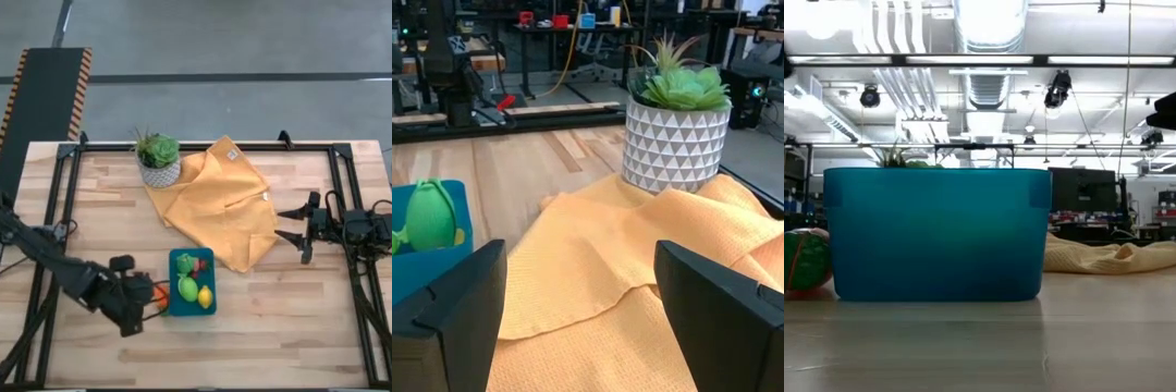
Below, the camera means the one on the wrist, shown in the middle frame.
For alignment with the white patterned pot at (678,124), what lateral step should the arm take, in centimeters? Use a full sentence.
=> The lateral move that lines the hand up with the white patterned pot at (678,124) is 13.2 cm right.
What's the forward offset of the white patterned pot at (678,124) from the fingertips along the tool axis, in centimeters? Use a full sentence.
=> Depth-wise, along the approach, the white patterned pot at (678,124) lies in front of the fingers by 32.5 cm.
